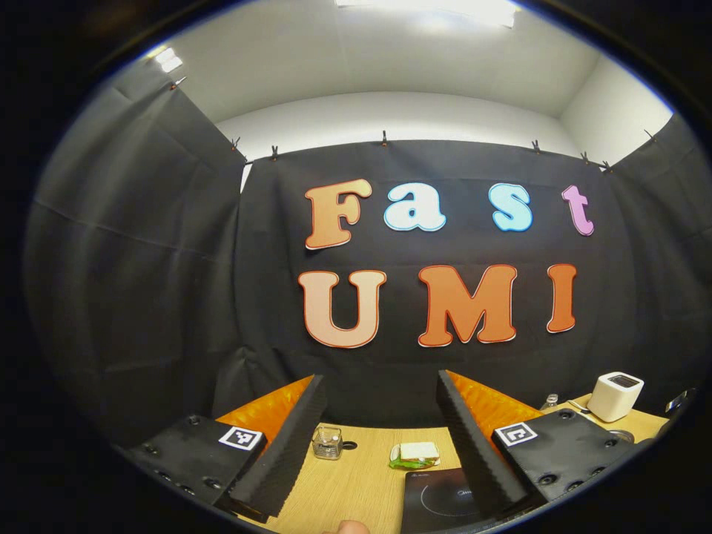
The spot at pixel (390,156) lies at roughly 977mm from the camera.
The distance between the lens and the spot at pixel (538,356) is 624mm.
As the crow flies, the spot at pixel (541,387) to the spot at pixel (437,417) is 436mm.
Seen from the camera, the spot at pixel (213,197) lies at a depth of 803mm.
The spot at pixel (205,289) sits 711mm from the camera.
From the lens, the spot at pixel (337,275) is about 853mm away.
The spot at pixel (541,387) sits 587mm from the camera.
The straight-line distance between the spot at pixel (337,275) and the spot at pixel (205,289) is 488mm.
